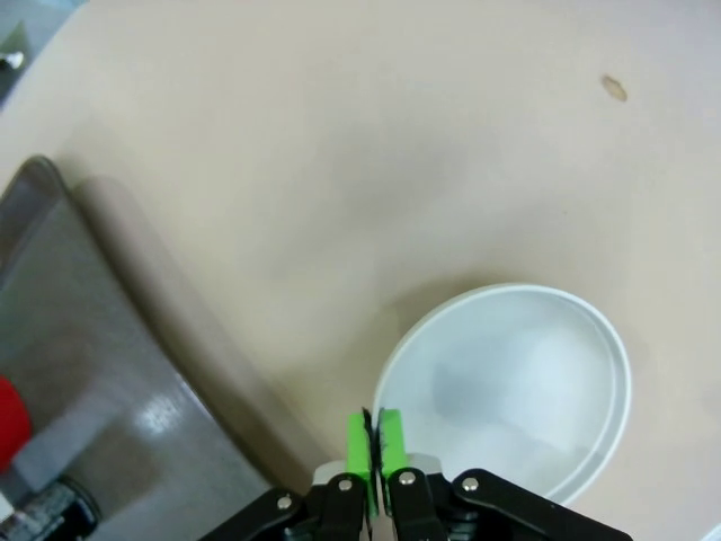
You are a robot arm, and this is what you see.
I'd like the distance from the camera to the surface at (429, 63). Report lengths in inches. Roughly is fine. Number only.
7
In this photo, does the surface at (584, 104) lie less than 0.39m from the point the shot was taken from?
Yes.
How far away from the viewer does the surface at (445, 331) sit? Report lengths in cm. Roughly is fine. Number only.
16
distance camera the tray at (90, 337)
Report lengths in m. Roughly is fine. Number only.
0.19
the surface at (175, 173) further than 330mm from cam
No.
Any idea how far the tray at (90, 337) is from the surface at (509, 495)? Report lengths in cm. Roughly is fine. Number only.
21
